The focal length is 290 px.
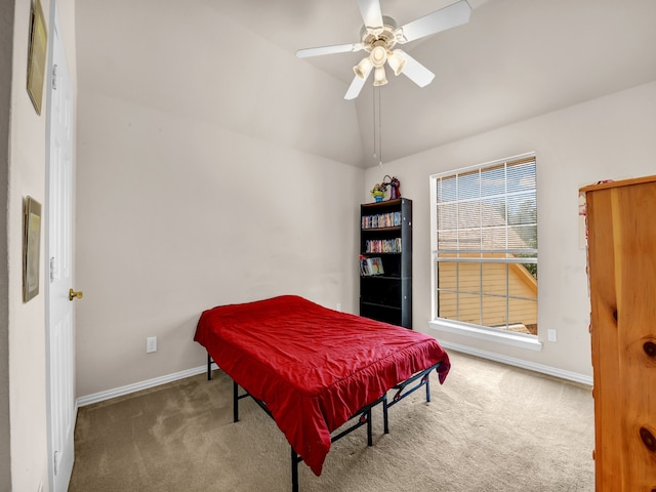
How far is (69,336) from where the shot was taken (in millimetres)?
1634

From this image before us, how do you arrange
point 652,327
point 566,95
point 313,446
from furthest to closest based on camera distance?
point 566,95
point 313,446
point 652,327

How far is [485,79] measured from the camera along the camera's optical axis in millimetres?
2717

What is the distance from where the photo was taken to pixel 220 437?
186 centimetres

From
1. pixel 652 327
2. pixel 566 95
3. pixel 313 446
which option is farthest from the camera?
pixel 566 95

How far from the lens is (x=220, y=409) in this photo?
7.14ft

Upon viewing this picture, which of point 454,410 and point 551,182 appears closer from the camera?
point 454,410

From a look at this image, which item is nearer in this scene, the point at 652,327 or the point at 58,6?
the point at 652,327

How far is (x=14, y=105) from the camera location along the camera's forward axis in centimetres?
62

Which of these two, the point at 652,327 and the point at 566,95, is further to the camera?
the point at 566,95

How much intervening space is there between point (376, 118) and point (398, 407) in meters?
3.24

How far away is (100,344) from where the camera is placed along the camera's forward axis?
2.31 meters

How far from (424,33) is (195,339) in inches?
120

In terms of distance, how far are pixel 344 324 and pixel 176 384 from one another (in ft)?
5.30

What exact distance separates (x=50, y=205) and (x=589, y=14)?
11.4ft

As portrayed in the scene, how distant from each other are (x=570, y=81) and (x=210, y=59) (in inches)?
123

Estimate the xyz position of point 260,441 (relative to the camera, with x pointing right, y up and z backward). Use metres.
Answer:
(-0.43, -1.24, -1.82)

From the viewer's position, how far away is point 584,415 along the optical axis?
6.77 ft

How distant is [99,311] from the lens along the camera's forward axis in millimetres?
2320

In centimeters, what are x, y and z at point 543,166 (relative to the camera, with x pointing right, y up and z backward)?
(210, 77, -278)

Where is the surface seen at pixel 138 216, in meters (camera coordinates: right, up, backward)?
(-1.66, 0.26, -2.51)

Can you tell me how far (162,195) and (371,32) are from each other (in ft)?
7.10

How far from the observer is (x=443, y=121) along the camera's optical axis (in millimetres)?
3248
